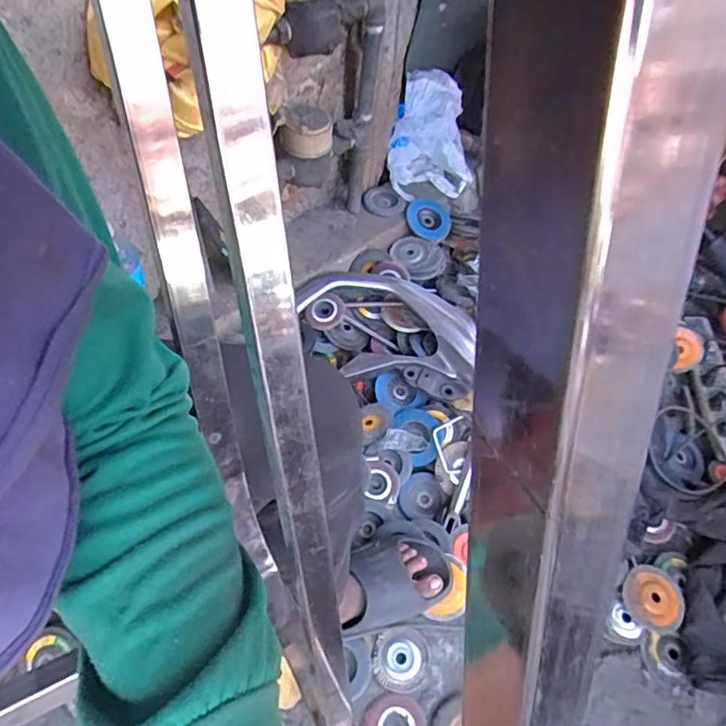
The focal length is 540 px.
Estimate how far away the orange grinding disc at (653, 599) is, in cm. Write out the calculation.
Edges: (654, 566), (654, 631)
Actual span ≈ 10.3 cm
Apparent span = 631 - 566 = 65 px
Distance = focal length × actual span / apparent span = 540 × 10.3 / 65 = 85.6 cm
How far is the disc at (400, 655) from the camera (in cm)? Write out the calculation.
Edges: (402, 626), (402, 692)
Actual span ≈ 9.9 cm
Apparent span = 692 - 626 = 66 px
Distance = focal length × actual span / apparent span = 540 × 9.9 / 66 = 81.0 cm
